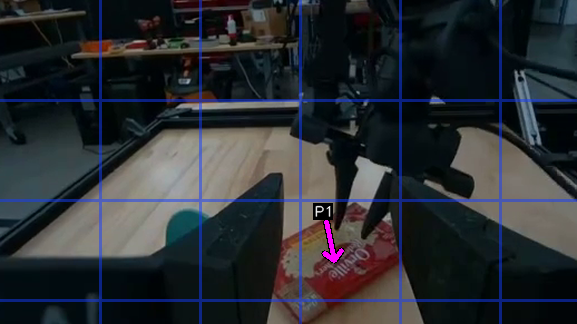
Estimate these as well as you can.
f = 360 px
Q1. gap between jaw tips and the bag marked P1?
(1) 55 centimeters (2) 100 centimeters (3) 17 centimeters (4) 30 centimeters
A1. 4

